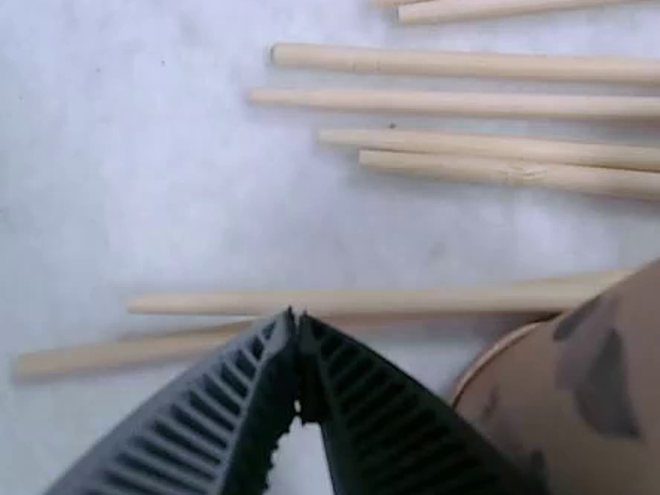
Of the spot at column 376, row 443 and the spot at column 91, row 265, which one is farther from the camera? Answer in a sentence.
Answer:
Out of the spot at column 91, row 265 and the spot at column 376, row 443, the one further from the camera is the spot at column 91, row 265.
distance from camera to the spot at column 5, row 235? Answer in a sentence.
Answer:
Looking through the camera, the spot at column 5, row 235 is about 6.0 inches away.
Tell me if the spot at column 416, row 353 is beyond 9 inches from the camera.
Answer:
No.
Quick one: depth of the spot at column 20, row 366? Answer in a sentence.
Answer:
Measured from the camera, the spot at column 20, row 366 is 5.8 inches away.
